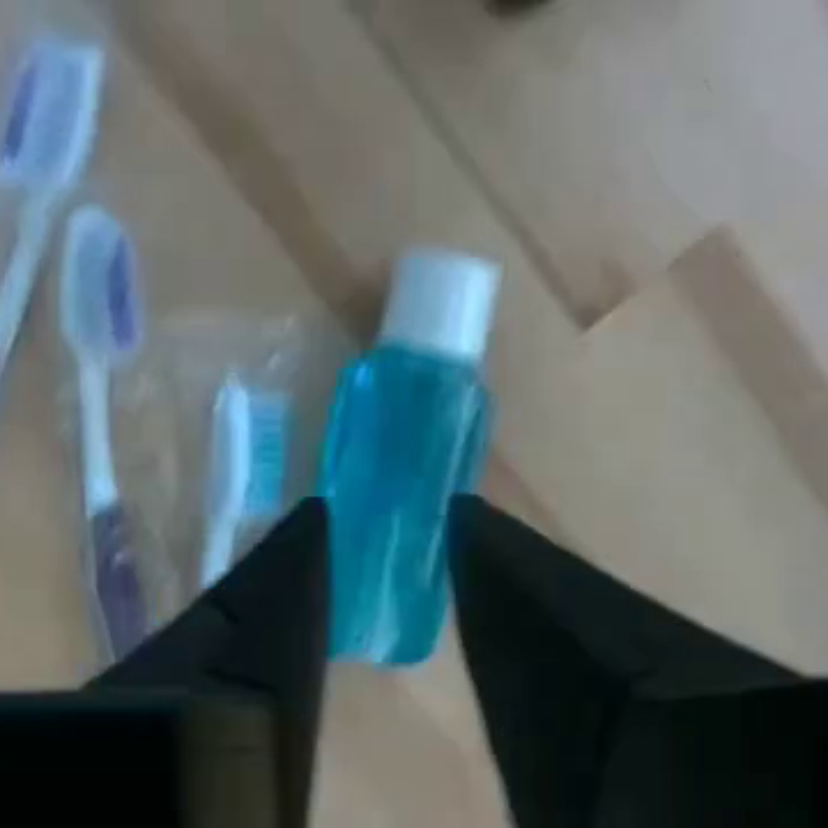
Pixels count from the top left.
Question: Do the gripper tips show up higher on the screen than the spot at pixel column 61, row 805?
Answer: Yes.

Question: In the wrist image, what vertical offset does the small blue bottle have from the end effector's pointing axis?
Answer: Up: 0.3 cm.

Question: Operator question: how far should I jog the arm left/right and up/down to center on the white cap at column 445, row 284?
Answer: Right: 1.2 cm, up: 2.5 cm.

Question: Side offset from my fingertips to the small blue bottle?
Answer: Right: 0.5 cm.

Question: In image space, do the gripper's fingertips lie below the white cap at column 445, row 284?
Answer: Yes.

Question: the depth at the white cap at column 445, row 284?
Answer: Approximately 15.5 cm.

